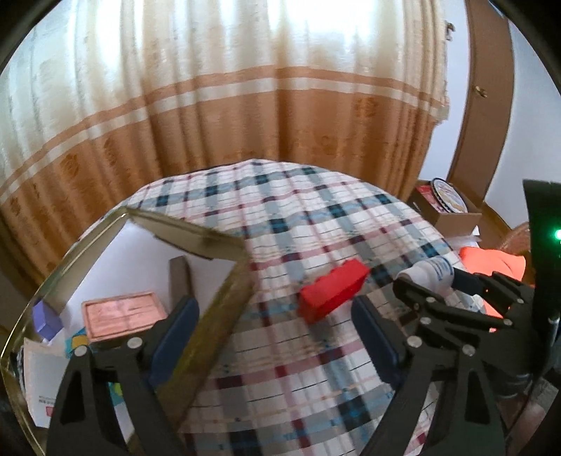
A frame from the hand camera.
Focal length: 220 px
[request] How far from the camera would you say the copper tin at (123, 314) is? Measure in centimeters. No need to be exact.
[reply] 13
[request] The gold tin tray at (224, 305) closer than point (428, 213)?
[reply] Yes
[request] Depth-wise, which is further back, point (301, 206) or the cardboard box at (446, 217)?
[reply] cardboard box at (446, 217)
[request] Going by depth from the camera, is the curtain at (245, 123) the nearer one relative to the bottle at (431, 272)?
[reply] No
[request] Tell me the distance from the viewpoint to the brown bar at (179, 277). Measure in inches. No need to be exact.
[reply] 7
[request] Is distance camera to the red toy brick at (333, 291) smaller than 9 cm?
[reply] No
